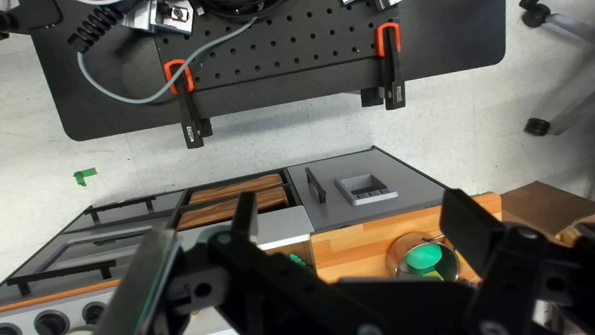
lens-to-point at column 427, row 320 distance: 3 in
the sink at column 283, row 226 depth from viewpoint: 28 in
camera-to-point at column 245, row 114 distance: 45 in
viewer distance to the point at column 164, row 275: 4 in
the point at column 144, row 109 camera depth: 17 in
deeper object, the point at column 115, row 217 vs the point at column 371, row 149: The point at column 371, row 149
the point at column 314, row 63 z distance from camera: 17 in
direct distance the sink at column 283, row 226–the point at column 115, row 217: 23 in
